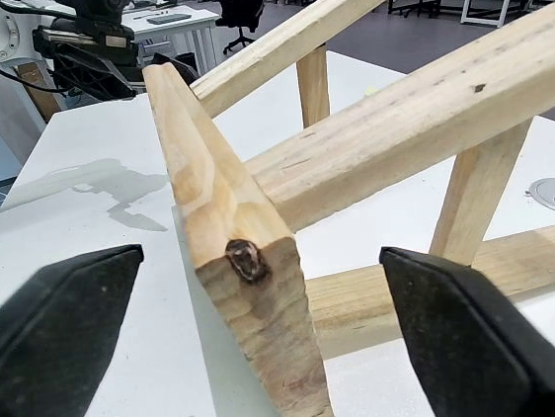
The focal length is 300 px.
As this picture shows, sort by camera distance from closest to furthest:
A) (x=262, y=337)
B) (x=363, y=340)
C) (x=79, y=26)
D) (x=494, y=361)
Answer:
(x=494, y=361), (x=262, y=337), (x=363, y=340), (x=79, y=26)

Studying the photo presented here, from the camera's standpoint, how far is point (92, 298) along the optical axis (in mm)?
71

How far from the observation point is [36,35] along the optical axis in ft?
0.92

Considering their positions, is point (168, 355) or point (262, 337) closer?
point (262, 337)

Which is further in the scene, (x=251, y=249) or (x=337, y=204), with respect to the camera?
(x=337, y=204)

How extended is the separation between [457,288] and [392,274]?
32 millimetres

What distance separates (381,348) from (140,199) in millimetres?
295

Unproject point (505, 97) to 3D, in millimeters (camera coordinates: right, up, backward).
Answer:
(65, 31, -92)

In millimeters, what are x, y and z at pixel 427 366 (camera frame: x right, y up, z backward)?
(38, -40, -74)

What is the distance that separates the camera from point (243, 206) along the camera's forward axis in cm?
7.9

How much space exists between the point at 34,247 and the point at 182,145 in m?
0.28

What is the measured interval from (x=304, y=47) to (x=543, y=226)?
0.784ft

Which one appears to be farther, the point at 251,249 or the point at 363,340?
the point at 363,340

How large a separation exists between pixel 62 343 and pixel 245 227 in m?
0.05

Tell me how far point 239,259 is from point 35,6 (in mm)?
353

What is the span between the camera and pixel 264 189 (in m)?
0.09

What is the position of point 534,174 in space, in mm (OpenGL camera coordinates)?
(245, 32, -302)

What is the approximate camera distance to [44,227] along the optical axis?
31.4 centimetres

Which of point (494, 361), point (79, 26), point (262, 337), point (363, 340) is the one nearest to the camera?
point (494, 361)

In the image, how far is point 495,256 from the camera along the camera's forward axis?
210 mm

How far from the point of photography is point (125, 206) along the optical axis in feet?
1.10

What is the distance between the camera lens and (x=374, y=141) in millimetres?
91

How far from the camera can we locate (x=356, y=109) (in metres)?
0.10
